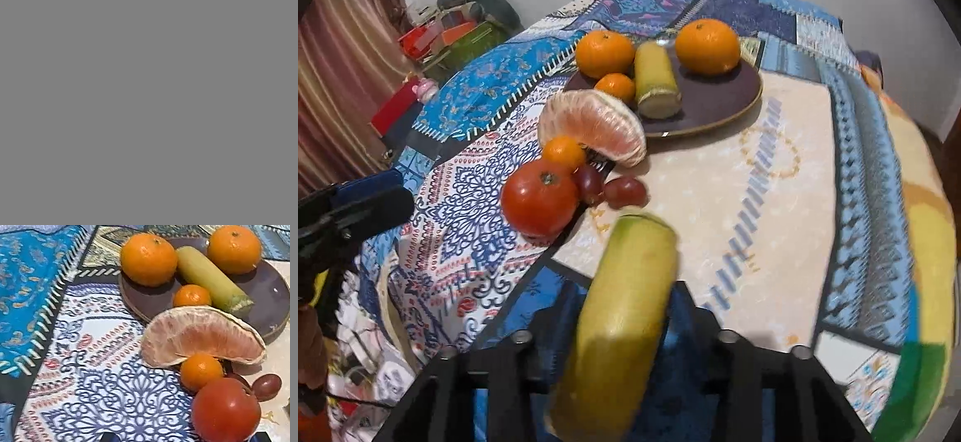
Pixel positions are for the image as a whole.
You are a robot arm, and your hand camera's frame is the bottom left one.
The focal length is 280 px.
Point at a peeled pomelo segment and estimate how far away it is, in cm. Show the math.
Position in the image: (203, 343)
Opposite edges: (141, 337), (259, 335)
Apparent size = sqrt((259 - 141)^2 + (337 - 335)^2) = 118 px
Real size ≈ 10.0 cm
Distance from the camera = focal length * real size / apparent size = 280 * 10.0 / 118 = 23.7 cm
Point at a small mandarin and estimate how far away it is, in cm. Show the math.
Position in the image: (192, 296)
Opposite edges: (173, 296), (209, 294)
Apparent size = sqrt((209 - 173)^2 + (296 - 294)^2) = 36 px
Real size ≈ 3.4 cm
Distance from the camera = focal length * real size / apparent size = 280 * 3.4 / 36 = 26.4 cm
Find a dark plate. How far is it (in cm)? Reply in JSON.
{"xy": [270, 297], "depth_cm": 30.9}
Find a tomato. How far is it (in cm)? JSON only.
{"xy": [226, 412], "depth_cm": 17.4}
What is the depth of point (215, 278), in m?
0.274
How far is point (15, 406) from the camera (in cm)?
16.7
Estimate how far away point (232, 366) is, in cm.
24.6
